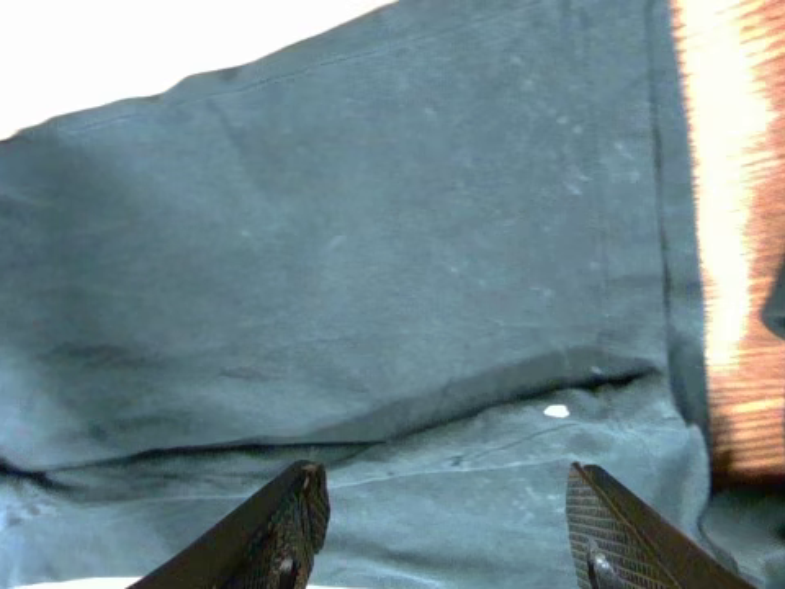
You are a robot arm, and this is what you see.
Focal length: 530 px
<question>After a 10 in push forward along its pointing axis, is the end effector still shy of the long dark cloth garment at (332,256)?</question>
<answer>no</answer>
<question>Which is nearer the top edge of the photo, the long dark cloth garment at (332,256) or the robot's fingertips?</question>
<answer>the long dark cloth garment at (332,256)</answer>
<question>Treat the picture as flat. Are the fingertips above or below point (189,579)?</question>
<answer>above</answer>
